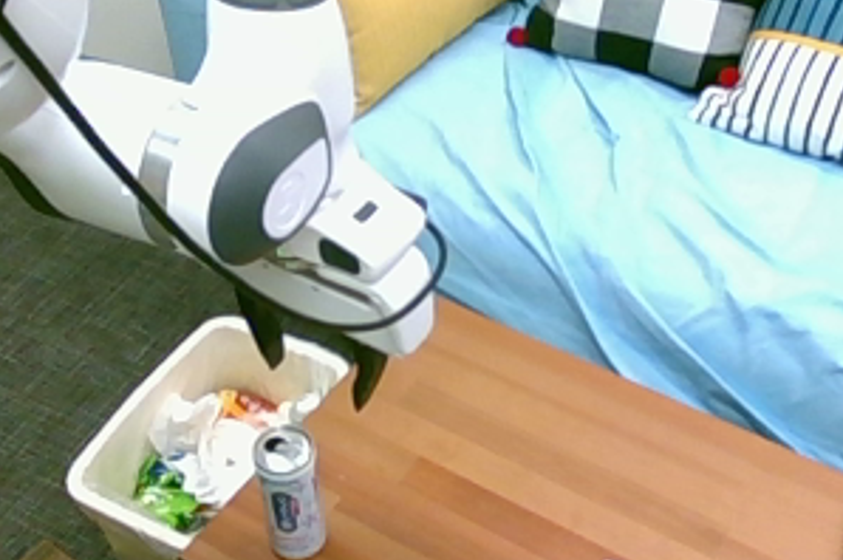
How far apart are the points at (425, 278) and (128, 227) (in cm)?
21.2
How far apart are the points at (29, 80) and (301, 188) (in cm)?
24.4
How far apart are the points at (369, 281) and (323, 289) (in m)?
0.06
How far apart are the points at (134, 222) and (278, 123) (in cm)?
10.2
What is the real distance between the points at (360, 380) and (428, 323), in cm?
9.2
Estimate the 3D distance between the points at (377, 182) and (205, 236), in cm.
17.1
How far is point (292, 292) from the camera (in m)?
0.82
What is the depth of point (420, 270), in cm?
76.3
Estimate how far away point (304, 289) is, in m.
0.81
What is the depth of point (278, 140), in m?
0.62
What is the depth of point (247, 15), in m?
0.63
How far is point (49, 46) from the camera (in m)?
0.41
